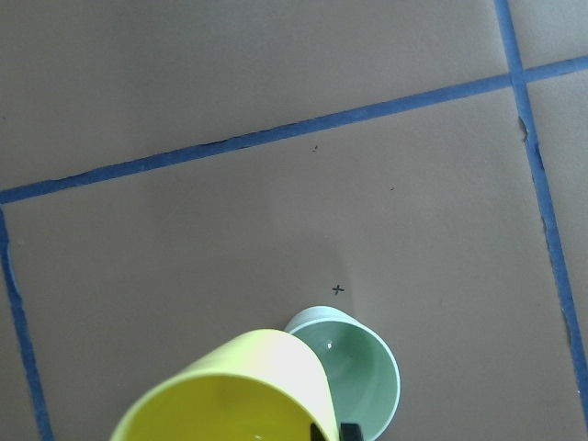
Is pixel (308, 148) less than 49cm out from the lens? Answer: yep
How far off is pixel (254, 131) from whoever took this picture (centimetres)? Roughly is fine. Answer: 31cm
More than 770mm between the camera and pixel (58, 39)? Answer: nope
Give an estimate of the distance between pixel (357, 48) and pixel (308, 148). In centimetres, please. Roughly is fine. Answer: 8cm
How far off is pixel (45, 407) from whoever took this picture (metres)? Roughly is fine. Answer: 0.31m
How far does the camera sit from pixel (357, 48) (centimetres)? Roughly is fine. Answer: 31cm
